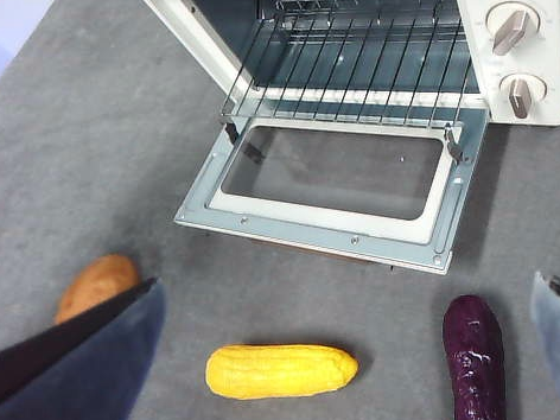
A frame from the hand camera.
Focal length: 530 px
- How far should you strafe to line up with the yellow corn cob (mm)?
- left by 54 millimetres
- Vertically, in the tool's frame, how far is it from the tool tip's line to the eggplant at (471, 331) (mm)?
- down by 171 millimetres
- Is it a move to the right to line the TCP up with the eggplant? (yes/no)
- yes
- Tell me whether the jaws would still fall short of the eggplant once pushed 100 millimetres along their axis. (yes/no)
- yes
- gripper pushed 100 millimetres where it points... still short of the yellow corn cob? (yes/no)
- yes
